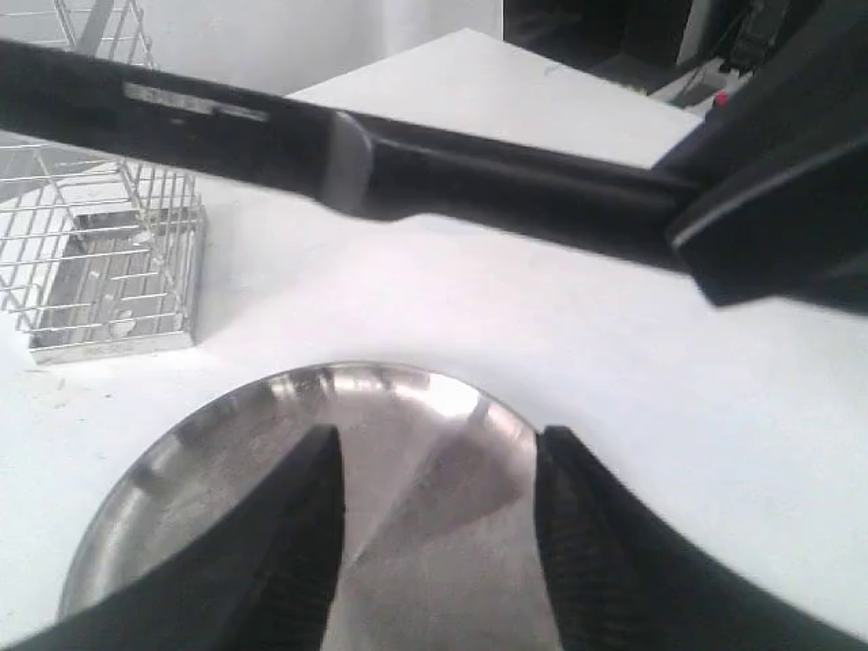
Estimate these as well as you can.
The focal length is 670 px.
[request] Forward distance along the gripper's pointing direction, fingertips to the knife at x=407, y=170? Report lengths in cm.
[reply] 0.6
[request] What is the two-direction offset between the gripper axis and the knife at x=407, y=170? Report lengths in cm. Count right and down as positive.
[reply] -0.6, -5.3
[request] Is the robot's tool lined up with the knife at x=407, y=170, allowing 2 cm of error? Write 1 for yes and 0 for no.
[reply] 0
